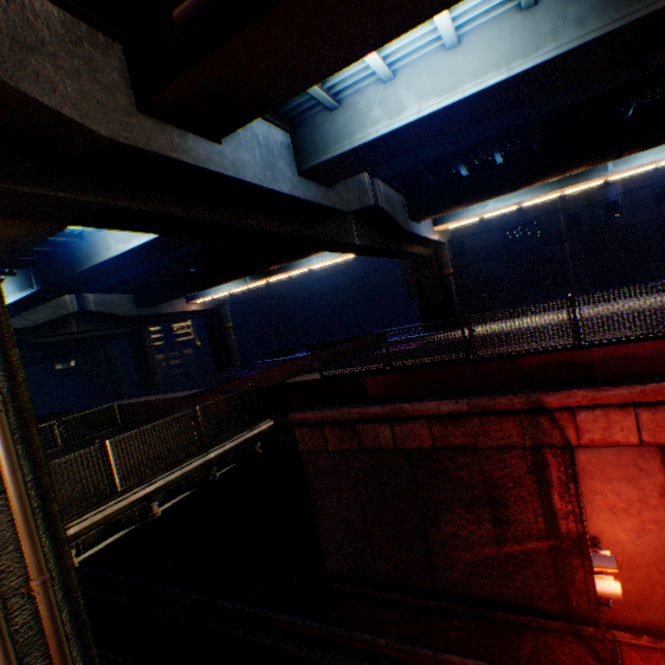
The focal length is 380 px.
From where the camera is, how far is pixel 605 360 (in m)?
8.53

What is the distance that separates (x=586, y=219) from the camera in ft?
120

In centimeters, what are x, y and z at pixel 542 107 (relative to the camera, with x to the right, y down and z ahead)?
(855, -914, 1513)

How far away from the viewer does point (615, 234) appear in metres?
34.7

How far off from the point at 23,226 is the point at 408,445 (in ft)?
44.7

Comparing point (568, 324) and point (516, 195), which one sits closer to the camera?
point (568, 324)

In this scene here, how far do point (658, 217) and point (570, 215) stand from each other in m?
6.93

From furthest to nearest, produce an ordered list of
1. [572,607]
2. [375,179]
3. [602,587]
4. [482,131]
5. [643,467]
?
[375,179], [482,131], [572,607], [643,467], [602,587]

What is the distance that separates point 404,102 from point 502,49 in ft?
8.40

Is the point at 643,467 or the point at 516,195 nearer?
the point at 643,467

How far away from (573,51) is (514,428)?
899 cm

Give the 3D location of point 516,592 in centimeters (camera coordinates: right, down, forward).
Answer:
(509, 717, 1009)

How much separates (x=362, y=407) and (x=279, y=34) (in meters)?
9.02

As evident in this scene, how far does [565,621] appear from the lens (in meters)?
9.44

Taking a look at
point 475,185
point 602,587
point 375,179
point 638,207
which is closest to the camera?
point 602,587

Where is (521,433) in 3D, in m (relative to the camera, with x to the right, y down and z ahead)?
(4.86, 2.61, 9.47)

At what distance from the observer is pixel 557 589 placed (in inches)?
376

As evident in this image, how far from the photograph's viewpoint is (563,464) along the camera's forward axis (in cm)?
911

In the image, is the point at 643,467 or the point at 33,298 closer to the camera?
the point at 643,467

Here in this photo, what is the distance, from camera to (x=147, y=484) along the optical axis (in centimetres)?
934

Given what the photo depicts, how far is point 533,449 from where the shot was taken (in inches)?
371

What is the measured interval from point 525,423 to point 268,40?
982cm

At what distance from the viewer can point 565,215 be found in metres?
35.8
